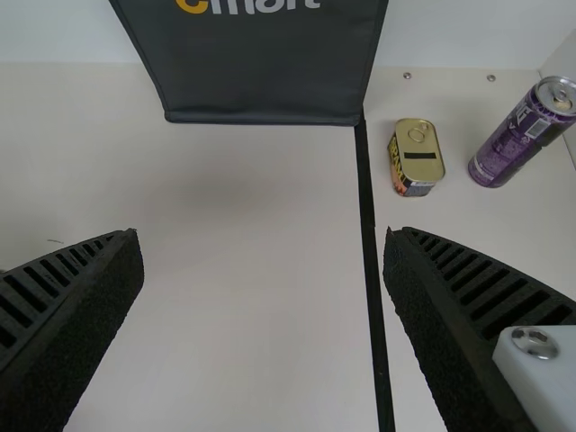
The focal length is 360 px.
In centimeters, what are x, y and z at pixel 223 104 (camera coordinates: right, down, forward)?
(-9.4, -16.0, 51.0)

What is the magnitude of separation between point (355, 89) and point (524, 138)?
0.213 m

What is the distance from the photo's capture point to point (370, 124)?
54.2cm

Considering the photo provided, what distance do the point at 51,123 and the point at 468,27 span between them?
0.650m

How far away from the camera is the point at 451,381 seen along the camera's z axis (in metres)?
0.071

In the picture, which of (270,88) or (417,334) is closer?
(417,334)

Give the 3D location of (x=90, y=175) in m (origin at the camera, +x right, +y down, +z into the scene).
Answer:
(-0.282, -0.058, 0.499)

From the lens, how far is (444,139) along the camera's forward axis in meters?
0.533

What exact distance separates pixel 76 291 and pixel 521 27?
0.669 metres

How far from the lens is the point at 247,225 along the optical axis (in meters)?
0.469

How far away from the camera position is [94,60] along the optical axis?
0.587 metres

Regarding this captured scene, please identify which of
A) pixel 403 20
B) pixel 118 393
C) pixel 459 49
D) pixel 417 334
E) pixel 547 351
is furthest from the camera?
pixel 459 49

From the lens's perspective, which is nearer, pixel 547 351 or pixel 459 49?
pixel 547 351

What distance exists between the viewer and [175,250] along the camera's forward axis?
0.454 metres

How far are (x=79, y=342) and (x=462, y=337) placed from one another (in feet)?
0.267

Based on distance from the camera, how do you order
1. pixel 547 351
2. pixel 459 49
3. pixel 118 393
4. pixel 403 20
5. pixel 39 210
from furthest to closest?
pixel 459 49, pixel 403 20, pixel 39 210, pixel 118 393, pixel 547 351

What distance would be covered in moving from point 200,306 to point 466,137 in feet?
1.493

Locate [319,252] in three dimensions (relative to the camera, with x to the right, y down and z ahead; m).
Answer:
(0.039, 0.047, 0.455)

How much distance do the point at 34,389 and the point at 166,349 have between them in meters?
0.374

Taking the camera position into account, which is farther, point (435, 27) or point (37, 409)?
point (435, 27)

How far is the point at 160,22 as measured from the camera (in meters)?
0.387

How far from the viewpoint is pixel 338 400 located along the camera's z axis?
384mm

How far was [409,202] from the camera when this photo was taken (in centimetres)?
48.7
